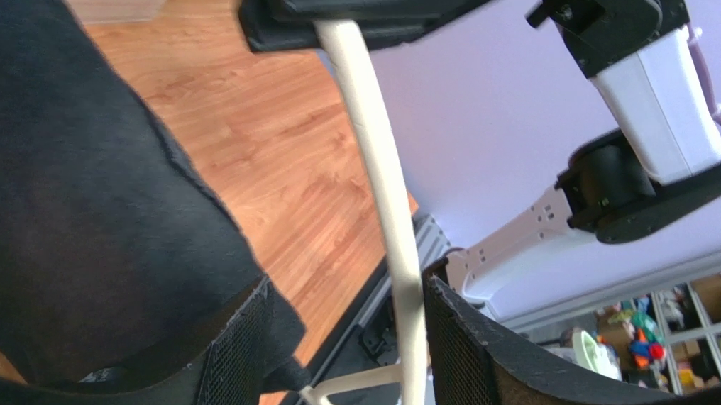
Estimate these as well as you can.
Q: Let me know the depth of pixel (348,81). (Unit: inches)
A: 4.9in
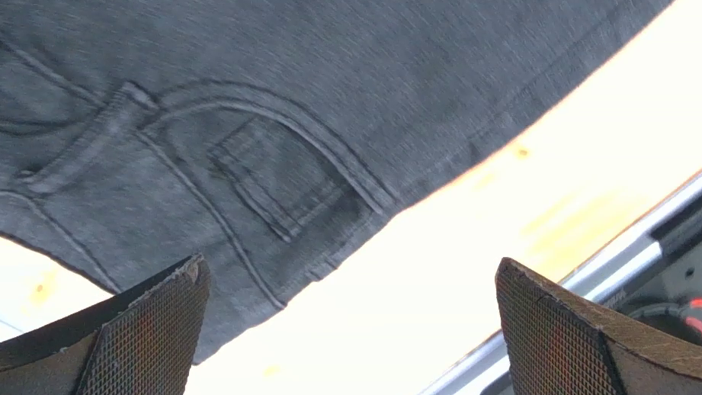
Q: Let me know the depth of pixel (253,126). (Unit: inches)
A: 8.1in
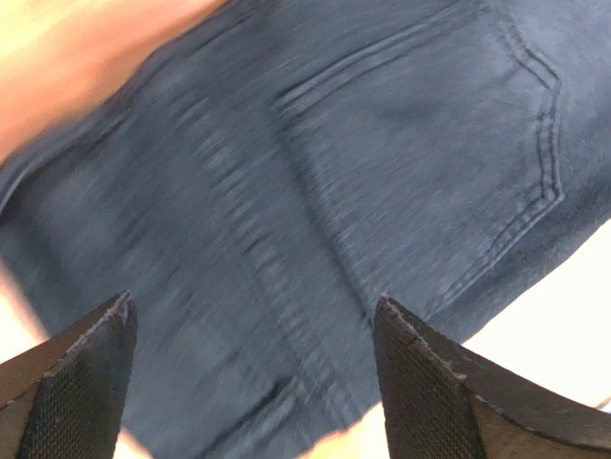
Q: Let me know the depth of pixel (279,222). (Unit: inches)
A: 10.0in
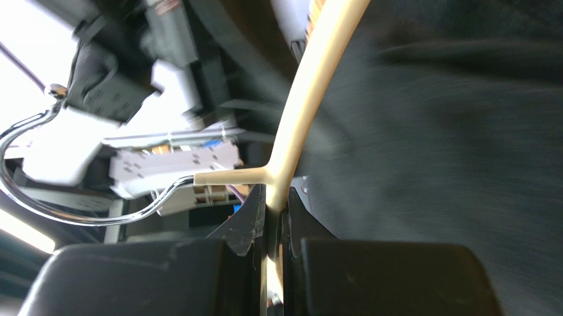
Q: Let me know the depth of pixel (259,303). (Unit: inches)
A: 2.6in
